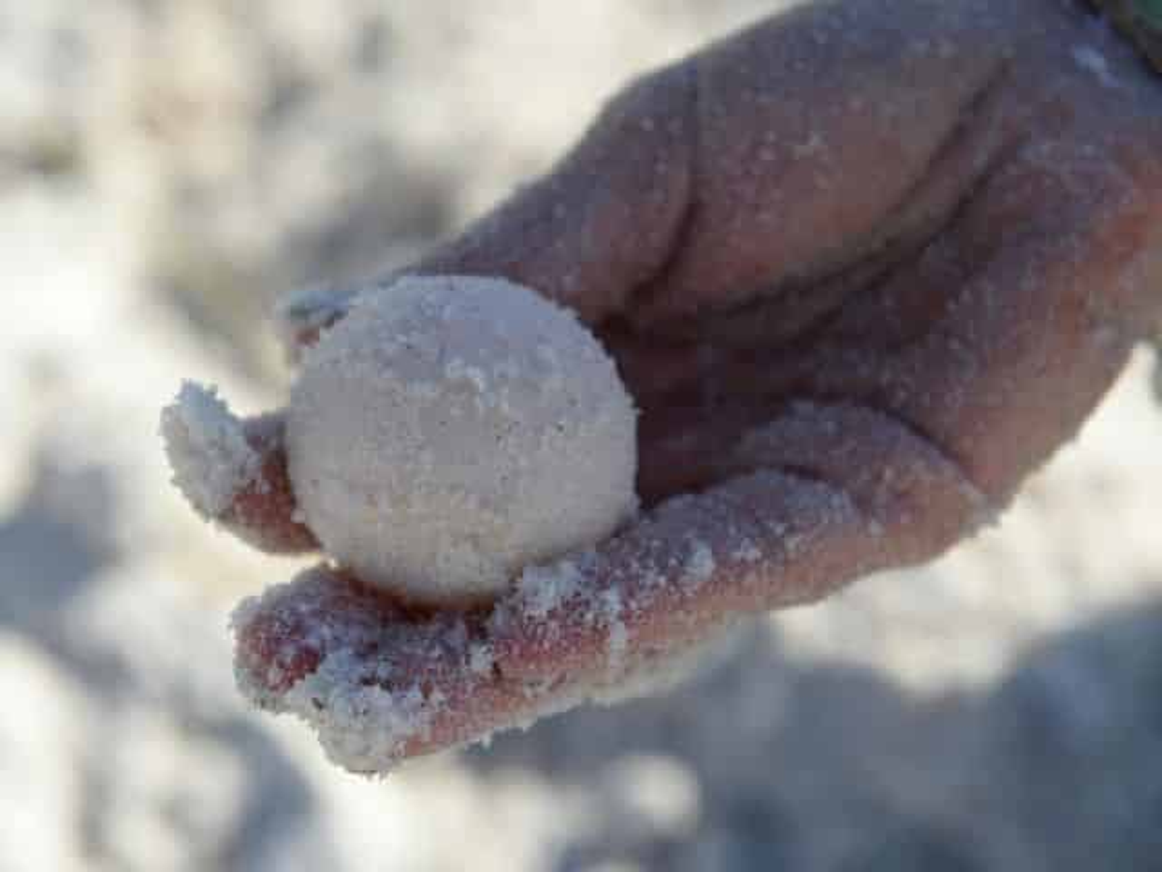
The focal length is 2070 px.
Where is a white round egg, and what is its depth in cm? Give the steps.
Pixel: (458, 436)
Opposite edges: (287, 451), (636, 422)
Apparent size = sqrt((636 - 287)**2 + (451 - 422)**2) = 350 px
Real size ~ 4.4 cm
Depth = focal length * real size / apparent size = 2070 * 4.4 / 350 = 26.0 cm
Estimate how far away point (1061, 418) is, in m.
0.297
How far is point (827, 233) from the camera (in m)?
0.308
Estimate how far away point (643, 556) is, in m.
0.260
